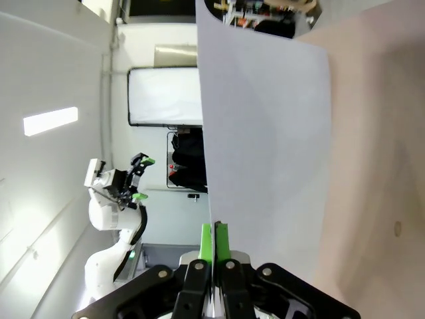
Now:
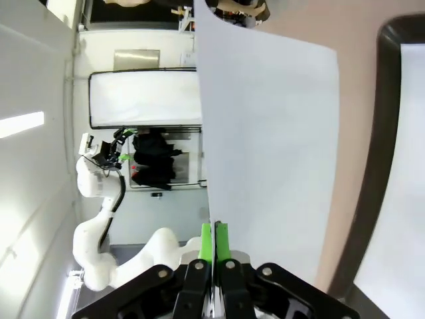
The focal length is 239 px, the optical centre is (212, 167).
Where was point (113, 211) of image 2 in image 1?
[131, 244]
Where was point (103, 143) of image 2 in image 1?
[116, 172]
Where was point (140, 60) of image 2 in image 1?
[182, 56]
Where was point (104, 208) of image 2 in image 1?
[121, 239]
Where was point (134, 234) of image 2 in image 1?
[168, 234]
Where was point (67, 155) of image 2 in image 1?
[103, 152]
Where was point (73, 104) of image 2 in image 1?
[111, 99]
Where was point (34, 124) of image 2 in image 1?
[67, 121]
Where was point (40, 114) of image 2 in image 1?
[73, 110]
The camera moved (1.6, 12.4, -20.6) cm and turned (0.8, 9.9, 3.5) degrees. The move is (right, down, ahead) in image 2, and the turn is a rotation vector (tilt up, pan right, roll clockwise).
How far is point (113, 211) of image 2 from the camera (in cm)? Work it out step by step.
Match in image 1: (131, 244)
Lens distortion: too large to triangulate
Depth by eye ≈ 92.9 cm
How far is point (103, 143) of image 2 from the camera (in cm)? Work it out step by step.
Match in image 1: (116, 172)
Lens distortion: too large to triangulate
Depth by eye ≈ 76.7 cm
